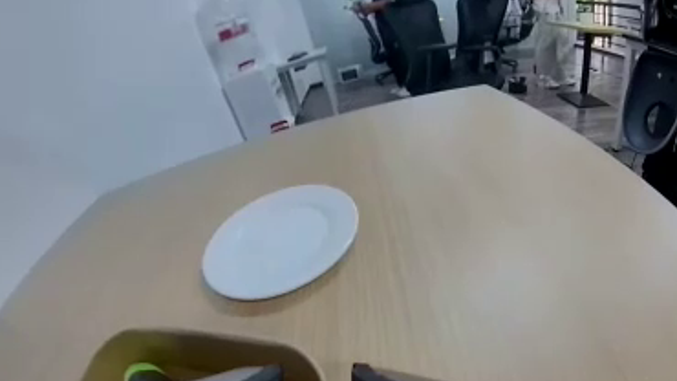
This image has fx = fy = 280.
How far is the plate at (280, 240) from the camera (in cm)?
25.0
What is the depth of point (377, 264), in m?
0.202
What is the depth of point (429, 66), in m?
1.377
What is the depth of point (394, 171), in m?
0.296
